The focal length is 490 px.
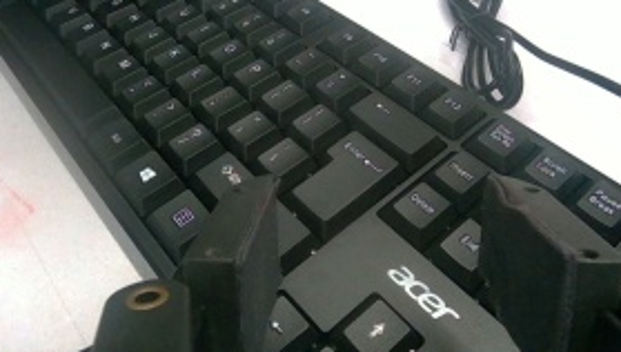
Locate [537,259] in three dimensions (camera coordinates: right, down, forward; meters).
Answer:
(0.037, 0.014, 0.076)

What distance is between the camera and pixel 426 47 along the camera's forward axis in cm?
23.6

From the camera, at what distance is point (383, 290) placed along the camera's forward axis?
13.6 centimetres

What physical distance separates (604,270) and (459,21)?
0.20 metres

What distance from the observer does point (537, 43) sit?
234 mm

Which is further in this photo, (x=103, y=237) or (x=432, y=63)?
(x=432, y=63)

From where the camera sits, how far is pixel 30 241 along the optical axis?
0.18m

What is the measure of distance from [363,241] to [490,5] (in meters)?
0.16

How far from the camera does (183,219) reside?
155mm

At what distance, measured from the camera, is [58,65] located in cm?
21.4

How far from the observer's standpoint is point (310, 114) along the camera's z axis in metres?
0.18

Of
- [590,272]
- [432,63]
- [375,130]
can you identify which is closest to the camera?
[590,272]

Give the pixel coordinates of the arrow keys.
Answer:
[357,344]

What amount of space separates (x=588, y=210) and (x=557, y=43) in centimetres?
12.6

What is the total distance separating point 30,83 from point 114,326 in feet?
0.62

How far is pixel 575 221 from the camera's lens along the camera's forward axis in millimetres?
77

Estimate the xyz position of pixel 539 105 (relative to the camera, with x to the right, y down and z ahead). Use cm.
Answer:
(10.0, -3.0, 20.5)

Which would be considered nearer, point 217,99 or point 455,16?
point 217,99
